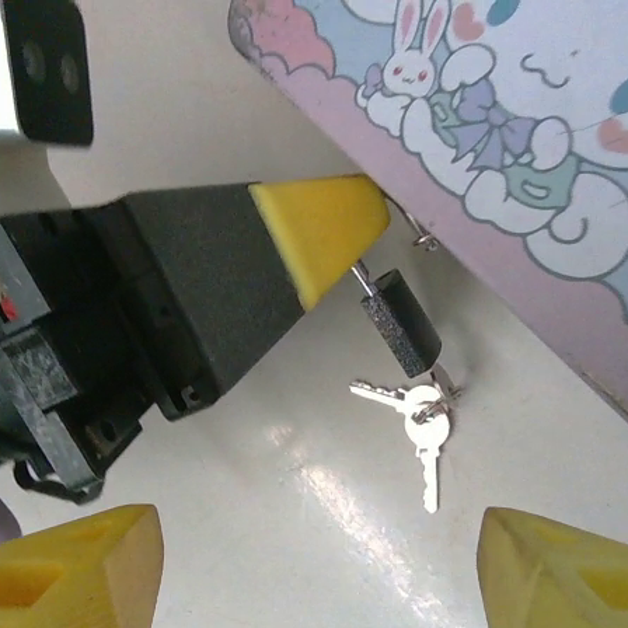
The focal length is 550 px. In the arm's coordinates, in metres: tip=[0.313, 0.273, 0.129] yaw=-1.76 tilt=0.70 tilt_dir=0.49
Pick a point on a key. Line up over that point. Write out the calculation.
Key: pixel (425, 418)
Where the gripper would land: (471, 450)
Error right in the image ≈ -0.017 m
Error up in the image ≈ 0.011 m
Image right, in the arm's axes = (cos(yaw), sin(yaw)) = (cos(-1.76), sin(-1.76)) = (-0.188, -0.982)
Image up, in the arm's axes = (-sin(yaw), cos(yaw)) = (0.982, -0.188)
Move = error right × image right + error up × image up = -0.017 × (-0.188, -0.982) + 0.011 × (0.982, -0.188) = (0.014, 0.015) m
New position = tip + move = (0.313, 0.273) + (0.014, 0.015) = (0.327, 0.288) m
Length of the move = √(0.014² + 0.015²) = 0.021 m
Already lined up (within 0.02 m)? 0.021 ≥ 0.02, so no
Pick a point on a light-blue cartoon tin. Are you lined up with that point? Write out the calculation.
Light-blue cartoon tin: pixel (568, 168)
Where the gripper would land: (471, 450)
Error right in the image ≈ 0.038 m
Error up in the image ≈ 0.069 m
Image right, in the arm's axes = (cos(yaw), sin(yaw)) = (cos(-1.76), sin(-1.76)) = (-0.188, -0.982)
Image up, in the arm's axes = (-sin(yaw), cos(yaw)) = (0.982, -0.188)
Move = error right × image right + error up × image up = 0.038 × (-0.188, -0.982) + 0.069 × (0.982, -0.188) = (0.061, -0.050) m
New position = tip + move = (0.313, 0.273) + (0.061, -0.050) = (0.374, 0.223) m
Length of the move = √(0.061² + (-0.050)²) = 0.079 m
Lined up (within 0.02 m)? 0.079 ≥ 0.02, so no
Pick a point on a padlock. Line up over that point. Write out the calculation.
Padlock: pixel (401, 325)
Where the gripper would land: (471, 450)
Error right in the image ≈ -0.013 m
Error up in the image ≈ 0.042 m
Image right, in the arm's axes = (cos(yaw), sin(yaw)) = (cos(-1.76), sin(-1.76)) = (-0.188, -0.982)
Image up, in the arm's axes = (-sin(yaw), cos(yaw)) = (0.982, -0.188)
Move = error right × image right + error up × image up = -0.013 × (-0.188, -0.982) + 0.042 × (0.982, -0.188) = (0.044, 0.005) m
New position = tip + move = (0.313, 0.273) + (0.044, 0.005) = (0.357, 0.278) m
Length of the move = √(0.044² + 0.005²) = 0.044 m
Already lined up (within 0.02 m)? 0.044 ≥ 0.02, so no
